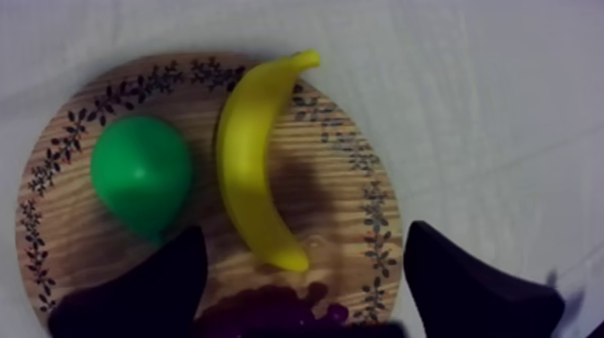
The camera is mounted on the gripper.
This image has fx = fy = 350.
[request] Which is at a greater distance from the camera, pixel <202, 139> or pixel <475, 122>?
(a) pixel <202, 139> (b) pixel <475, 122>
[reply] (b)
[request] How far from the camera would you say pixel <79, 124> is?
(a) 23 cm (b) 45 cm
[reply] (a)
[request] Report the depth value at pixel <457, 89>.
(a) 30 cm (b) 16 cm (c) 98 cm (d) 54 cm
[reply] (a)
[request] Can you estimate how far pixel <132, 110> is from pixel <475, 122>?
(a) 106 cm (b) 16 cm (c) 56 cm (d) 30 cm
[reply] (d)
